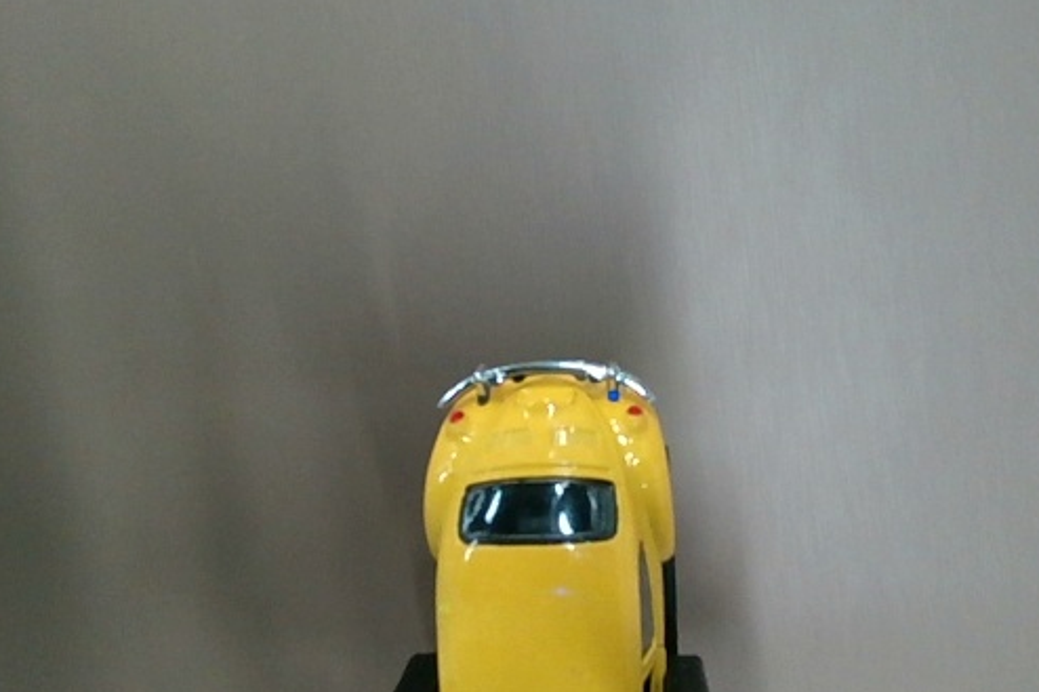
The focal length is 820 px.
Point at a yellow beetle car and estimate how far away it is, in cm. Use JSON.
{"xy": [549, 503], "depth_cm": 12.7}
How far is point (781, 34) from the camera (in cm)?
17.2
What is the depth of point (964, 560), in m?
0.184
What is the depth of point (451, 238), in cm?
17.7
